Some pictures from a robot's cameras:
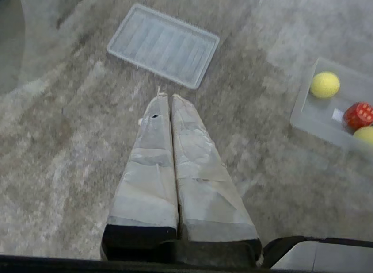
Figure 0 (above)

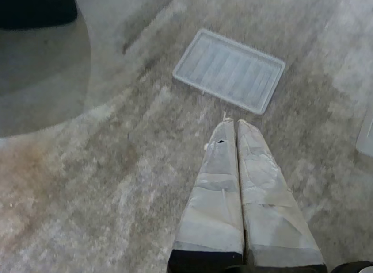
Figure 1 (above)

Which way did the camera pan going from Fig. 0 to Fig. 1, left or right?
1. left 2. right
1

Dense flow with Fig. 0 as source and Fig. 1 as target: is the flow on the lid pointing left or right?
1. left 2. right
2

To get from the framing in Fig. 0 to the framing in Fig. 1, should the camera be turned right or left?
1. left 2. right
1

